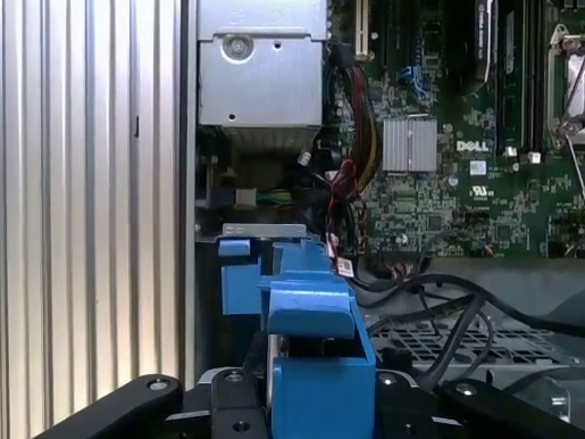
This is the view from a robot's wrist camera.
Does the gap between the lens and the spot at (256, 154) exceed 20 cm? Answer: Yes.
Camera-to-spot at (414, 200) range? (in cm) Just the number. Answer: 38
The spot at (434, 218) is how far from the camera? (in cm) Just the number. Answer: 38
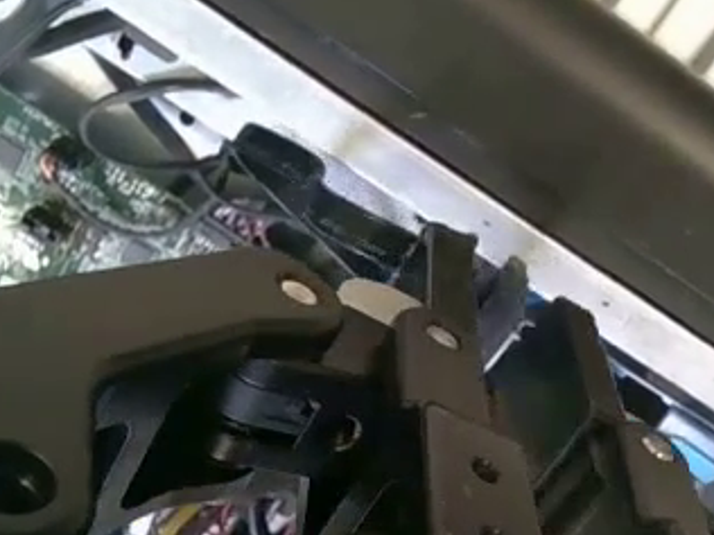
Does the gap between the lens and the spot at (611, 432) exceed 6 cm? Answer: Yes.
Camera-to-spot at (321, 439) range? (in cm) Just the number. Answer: 11
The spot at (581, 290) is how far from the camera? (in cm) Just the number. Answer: 17
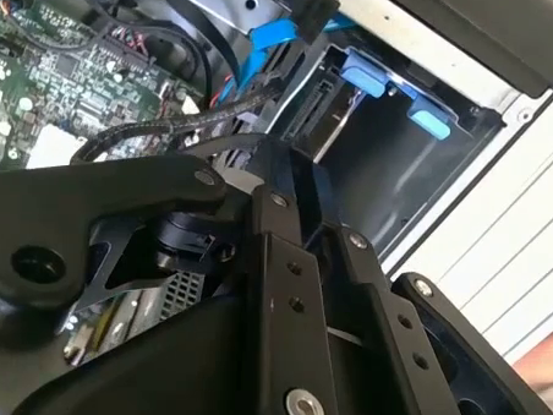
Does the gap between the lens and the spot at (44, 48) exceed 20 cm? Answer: Yes.
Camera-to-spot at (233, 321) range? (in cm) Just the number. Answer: 9
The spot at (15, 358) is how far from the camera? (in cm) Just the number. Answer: 7
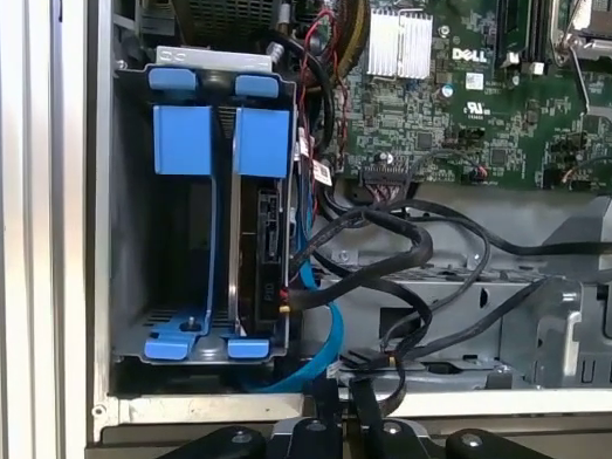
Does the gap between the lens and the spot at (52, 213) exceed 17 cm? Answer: Yes.
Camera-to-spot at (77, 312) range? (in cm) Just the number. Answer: 32
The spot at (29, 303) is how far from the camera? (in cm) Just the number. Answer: 31
